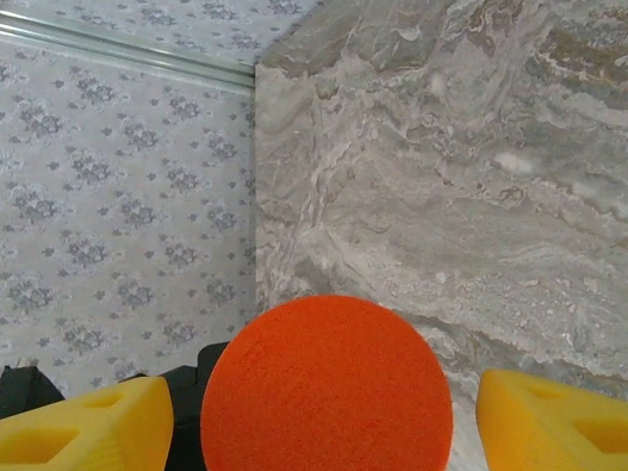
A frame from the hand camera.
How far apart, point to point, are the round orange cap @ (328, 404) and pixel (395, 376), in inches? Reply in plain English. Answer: The distance is about 0.6 inches.
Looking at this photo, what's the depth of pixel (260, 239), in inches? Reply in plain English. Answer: Around 27.4 inches.
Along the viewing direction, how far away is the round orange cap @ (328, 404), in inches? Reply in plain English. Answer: Looks like 3.6 inches.
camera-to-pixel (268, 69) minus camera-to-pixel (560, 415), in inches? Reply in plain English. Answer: Roughly 24.6 inches.
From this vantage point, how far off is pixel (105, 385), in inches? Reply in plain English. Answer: Depth: 25.2 inches.
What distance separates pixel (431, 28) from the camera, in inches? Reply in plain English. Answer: Looks like 16.6 inches.
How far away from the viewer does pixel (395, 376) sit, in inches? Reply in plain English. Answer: 3.7 inches, roughly.
